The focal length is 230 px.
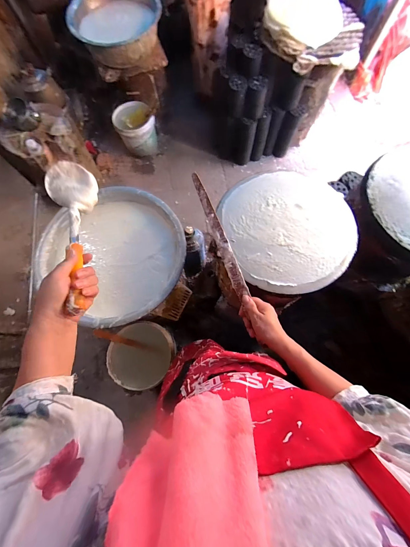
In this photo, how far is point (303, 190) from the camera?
2.189 feet

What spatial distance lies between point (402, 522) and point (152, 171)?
189.4 cm

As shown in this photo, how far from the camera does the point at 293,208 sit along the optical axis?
64.0cm

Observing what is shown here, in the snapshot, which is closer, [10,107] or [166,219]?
[166,219]

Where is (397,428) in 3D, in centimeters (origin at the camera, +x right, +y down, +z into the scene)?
(27.3, 21.9, 33.4)

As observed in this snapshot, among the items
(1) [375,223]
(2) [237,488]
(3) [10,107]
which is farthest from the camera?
(3) [10,107]

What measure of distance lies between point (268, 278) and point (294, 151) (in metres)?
1.50

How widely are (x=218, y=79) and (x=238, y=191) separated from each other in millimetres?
1061

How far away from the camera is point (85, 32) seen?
125.6 centimetres

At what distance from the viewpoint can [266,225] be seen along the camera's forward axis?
63.3 cm

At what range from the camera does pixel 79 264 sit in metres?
0.40

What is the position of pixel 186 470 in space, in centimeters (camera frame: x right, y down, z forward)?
(-1.4, 15.1, 18.0)

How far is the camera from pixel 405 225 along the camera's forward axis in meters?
0.62

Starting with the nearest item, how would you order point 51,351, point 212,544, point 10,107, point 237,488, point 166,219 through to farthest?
point 212,544 → point 237,488 → point 51,351 → point 166,219 → point 10,107

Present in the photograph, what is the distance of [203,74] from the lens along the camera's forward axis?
1577 mm

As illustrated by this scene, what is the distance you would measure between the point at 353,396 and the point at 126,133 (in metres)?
1.76

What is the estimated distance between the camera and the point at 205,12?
126.7 centimetres

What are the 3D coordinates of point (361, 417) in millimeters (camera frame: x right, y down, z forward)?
(233, 213, 348)

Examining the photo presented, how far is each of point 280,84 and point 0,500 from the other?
1.73 metres

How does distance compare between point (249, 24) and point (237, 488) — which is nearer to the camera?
point (237, 488)

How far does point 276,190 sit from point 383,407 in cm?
54.2

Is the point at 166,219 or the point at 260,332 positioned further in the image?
the point at 166,219

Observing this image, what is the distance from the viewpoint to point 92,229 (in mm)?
884
